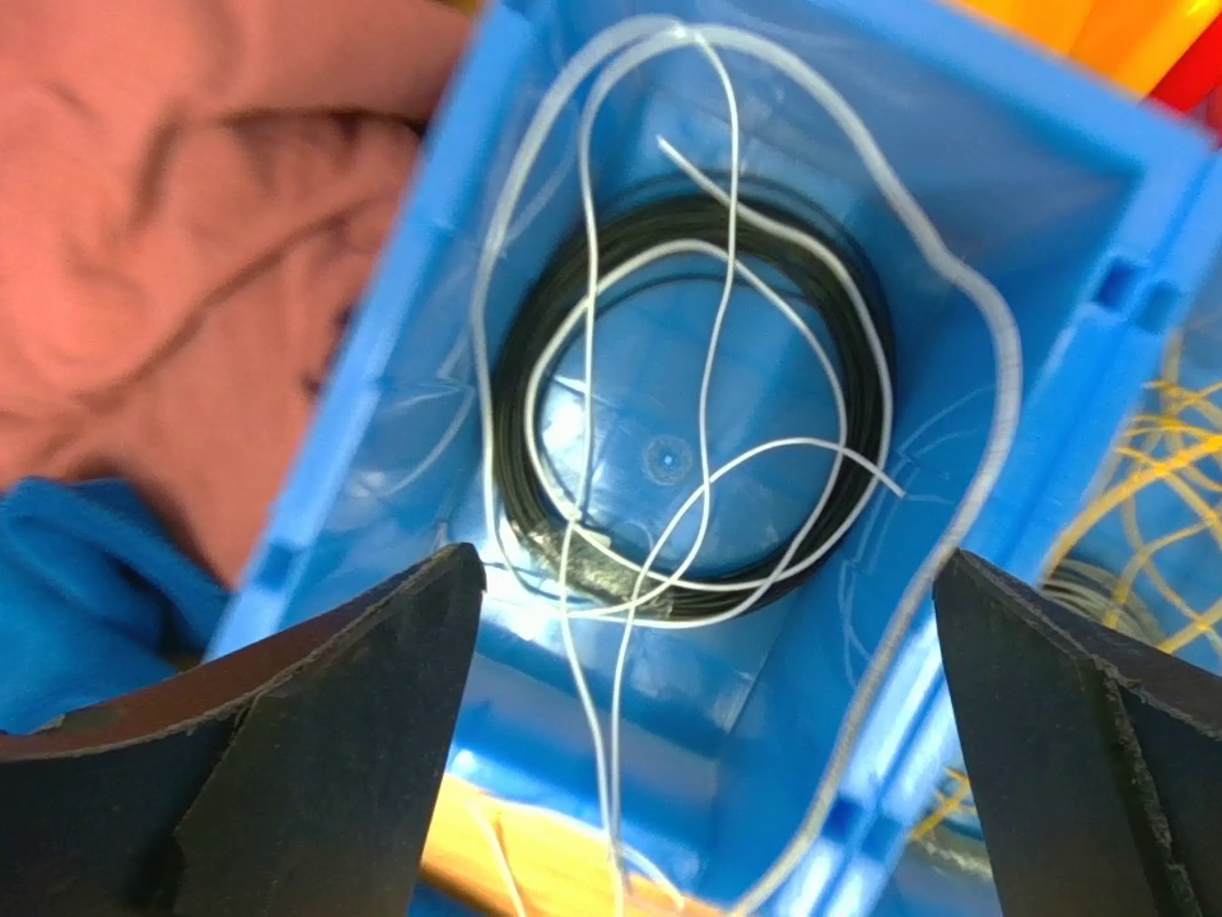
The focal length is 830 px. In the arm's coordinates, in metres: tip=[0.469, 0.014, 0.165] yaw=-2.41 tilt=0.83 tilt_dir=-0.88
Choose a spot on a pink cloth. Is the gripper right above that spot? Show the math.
Pink cloth: pixel (116, 229)
Spot straight below the gripper: (696, 501)
Offset right in the picture ≈ -0.168 m
Offset up in the picture ≈ 0.082 m
Picture right, in the arm's axes = (cos(yaw), sin(yaw)) = (cos(-2.41), sin(-2.41)) = (-0.744, -0.668)
Picture up, in the arm's axes = (-sin(yaw), cos(yaw)) = (0.668, -0.744)
Move = offset right × picture right + offset up × picture up = -0.168 × (-0.744, -0.668) + 0.082 × (0.668, -0.744) = (0.180, 0.051) m
Goal = tip + move = (0.469, 0.014) + (0.180, 0.051) = (0.649, 0.065) m
Distance to move = √(0.180² + 0.051²) = 0.187 m
Lined up (within 0.02 m)? 0.187 ≥ 0.02, so no
